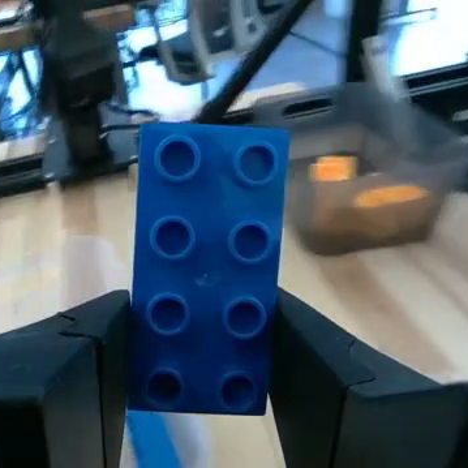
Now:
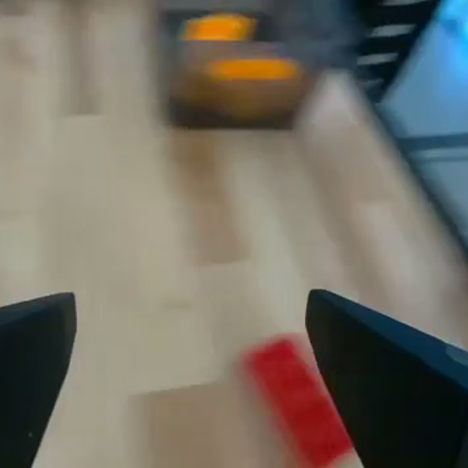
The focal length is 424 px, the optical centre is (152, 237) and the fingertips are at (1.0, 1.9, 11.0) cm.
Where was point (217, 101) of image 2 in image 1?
[358, 228]
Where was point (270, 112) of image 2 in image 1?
[407, 228]
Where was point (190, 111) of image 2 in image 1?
[337, 241]
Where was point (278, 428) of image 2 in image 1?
out of view
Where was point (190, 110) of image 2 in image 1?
[337, 239]
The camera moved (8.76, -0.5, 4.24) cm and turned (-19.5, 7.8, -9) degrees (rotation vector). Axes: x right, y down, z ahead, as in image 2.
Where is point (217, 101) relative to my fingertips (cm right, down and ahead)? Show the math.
Same point in image 1: (358, 228)
Lens distortion: small
With the camera's turn undone = (358, 228) rotated by (19.5, -7.8, 9) degrees = (310, 111)
Disparity in x = 310 - 217 = 93 px
Pixels from centre = 310 - 152 = 158 px
Depth = (focal length · move right - pixels from centre · move ahead) / disparity = (424 · 8.76 - 158 · 4.24) / 93 = (3714.24 - 669.92) / 93 = 3044.32 / 93 = 32.7 cm
Right of the camera = (x - centre x) · depth / focal length = (217 - 152) · 32.7 / 424 = 5.0 cm
Down from the camera = (y - centre y) · depth / focal length = (101 - 237) · 32.7 / 424 = -10.5 cm
From the fingertips = (right, down, depth) - fingertips = (5.0, -10.5, 32.7) - (1.0, 1.9, 11.0) = (4.0, -12.4, 21.7) cm
Would closing now pinch that exact spot? no
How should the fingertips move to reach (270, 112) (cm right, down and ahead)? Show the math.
Same point in image 1: (407, 228)
Lens distortion: small
With the camera's turn undone = (407, 228) rotated by (19.5, -7.8, 9) degrees = (354, 119)
Disparity in x = 354 - 270 = 84 px
Pixels from centre = 354 - 152 = 202 px
Depth = (focal length · move right - pixels from centre · move ahead) / disparity = (424 · 8.76 - 202 · 4.24) / 84 = (3714.24 - 856.48) / 84 = 2857.76 / 84 = 34.0 cm
Right of the camera = (x - centre x) · depth / focal length = (270 - 152) · 34.0 / 424 = 9.5 cm
Down from the camera = (y - centre y) · depth / focal length = (112 - 237) · 34.0 / 424 = -10.0 cm
From the fingertips = (right, down, depth) - fingertips = (9.5, -10.0, 34.0) - (1.0, 1.9, 11.0) = (8.5, -11.9, 23.0) cm
Would closing now pinch that exact spot? no
